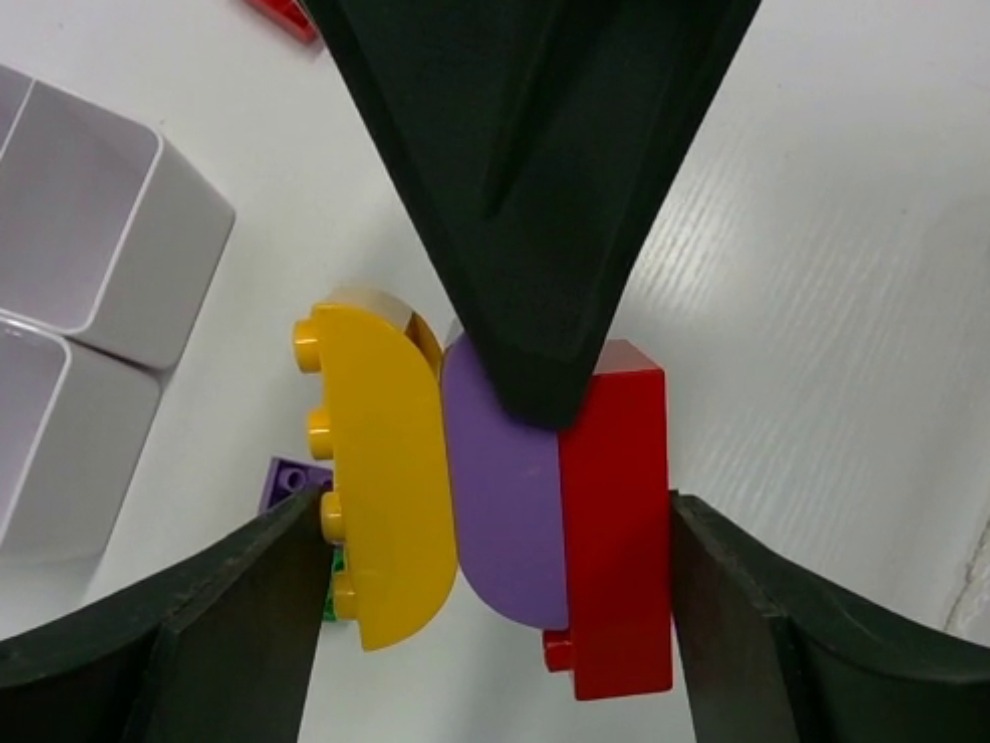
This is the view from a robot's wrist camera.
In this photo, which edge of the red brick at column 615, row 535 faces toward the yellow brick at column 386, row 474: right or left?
left
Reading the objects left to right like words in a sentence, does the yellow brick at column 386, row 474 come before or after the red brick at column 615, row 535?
before
